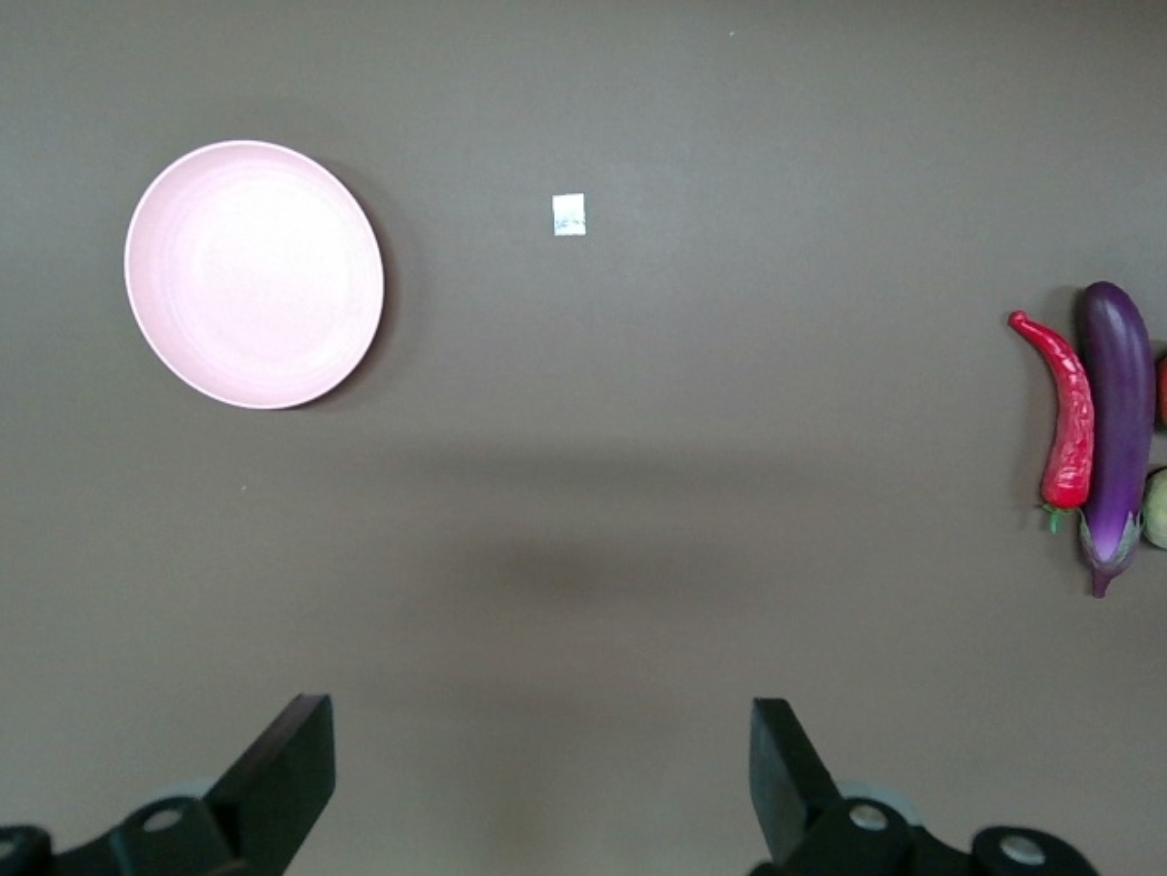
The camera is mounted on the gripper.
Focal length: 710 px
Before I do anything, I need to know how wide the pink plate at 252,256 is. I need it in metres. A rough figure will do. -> 0.20m
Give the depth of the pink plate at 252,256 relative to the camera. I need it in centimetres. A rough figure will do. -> 55cm
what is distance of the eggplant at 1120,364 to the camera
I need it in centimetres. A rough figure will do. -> 52cm
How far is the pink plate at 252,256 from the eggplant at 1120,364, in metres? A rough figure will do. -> 0.66m
